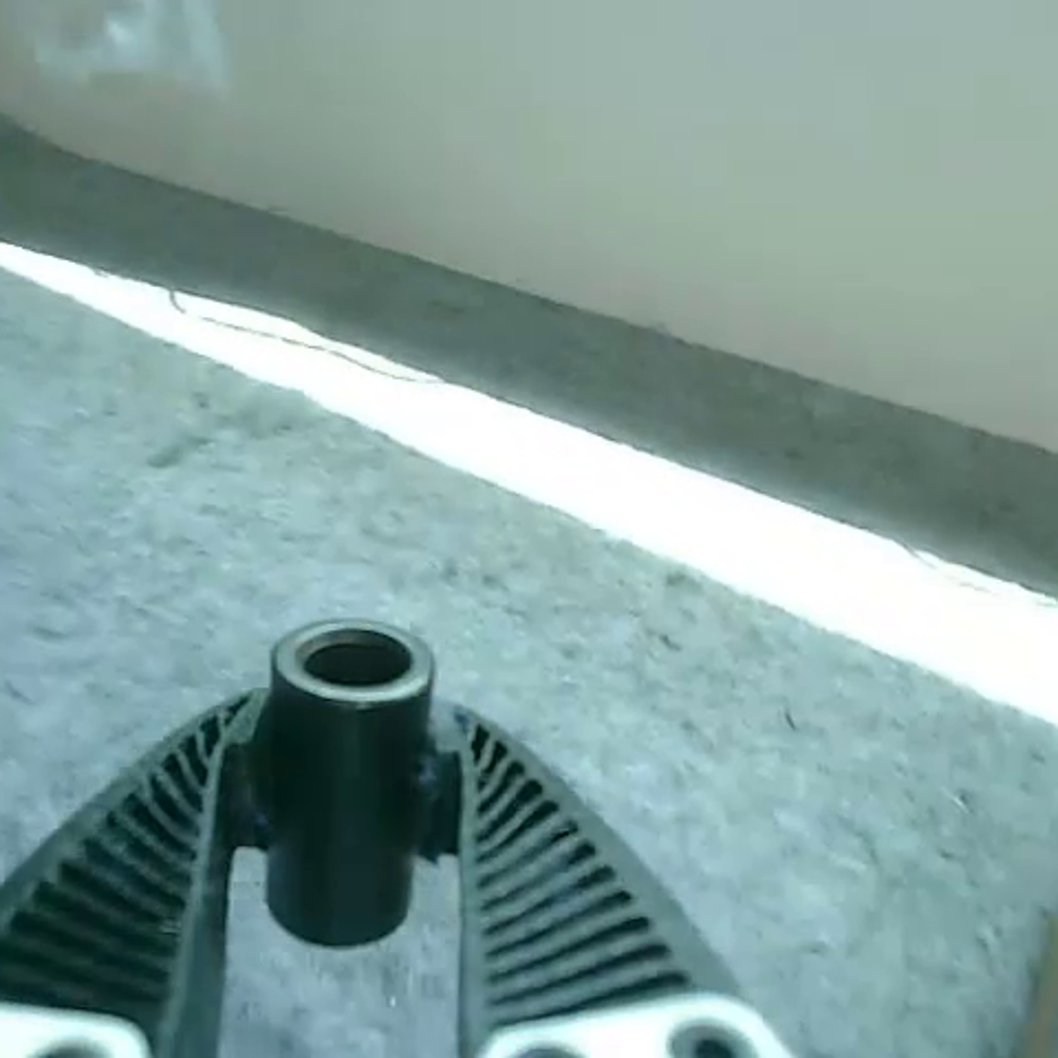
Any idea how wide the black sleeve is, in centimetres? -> approximately 2.1 centimeters
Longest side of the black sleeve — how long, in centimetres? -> approximately 3.8 centimeters
